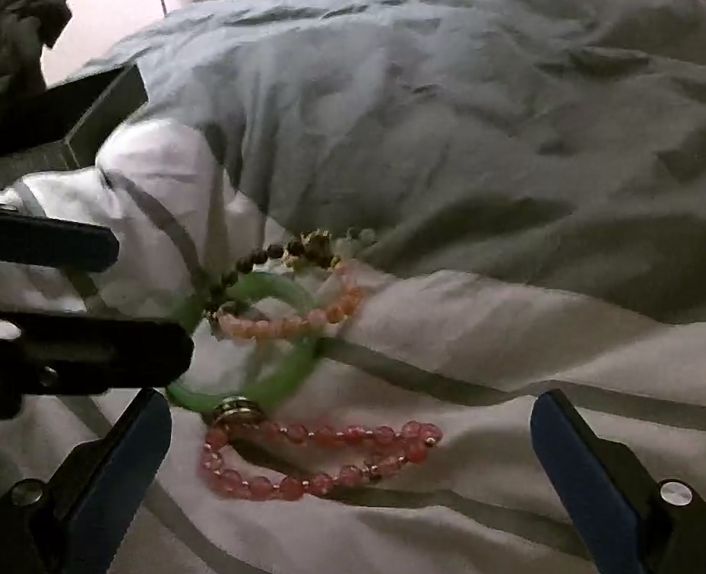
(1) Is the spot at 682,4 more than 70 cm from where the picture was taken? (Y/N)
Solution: N
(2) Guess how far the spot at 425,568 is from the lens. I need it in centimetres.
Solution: It's roughly 12.3 cm from the lens.
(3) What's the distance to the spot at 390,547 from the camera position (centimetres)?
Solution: Estimated at 12.8 cm.
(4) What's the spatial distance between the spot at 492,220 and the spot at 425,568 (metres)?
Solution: Estimated: 0.151 m.
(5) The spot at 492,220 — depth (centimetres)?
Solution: The spot at 492,220 sits about 21.0 cm away.
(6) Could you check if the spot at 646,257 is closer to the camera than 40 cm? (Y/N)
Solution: Y
